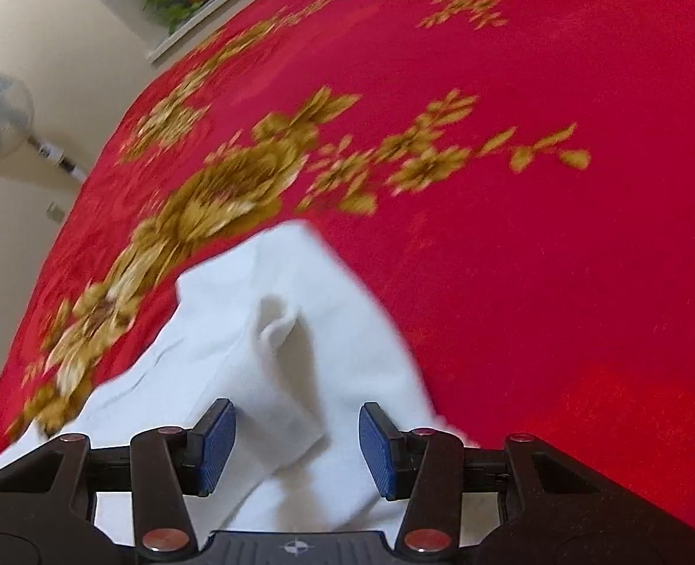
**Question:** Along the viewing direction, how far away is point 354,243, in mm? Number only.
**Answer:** 262

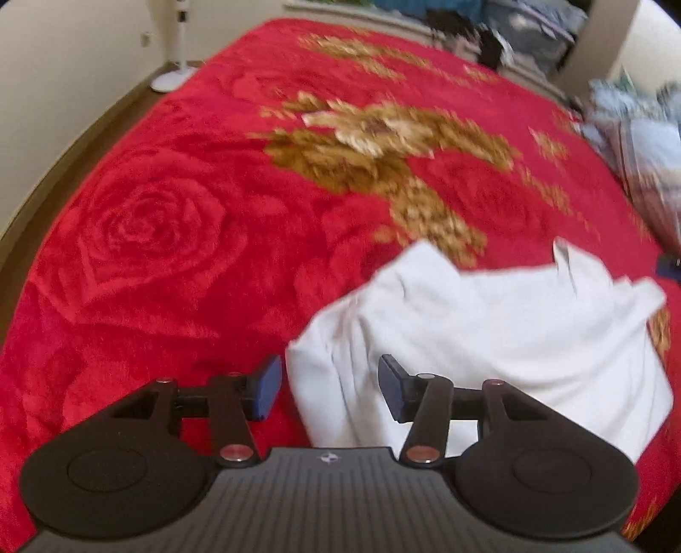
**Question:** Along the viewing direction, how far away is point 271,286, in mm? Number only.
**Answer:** 240

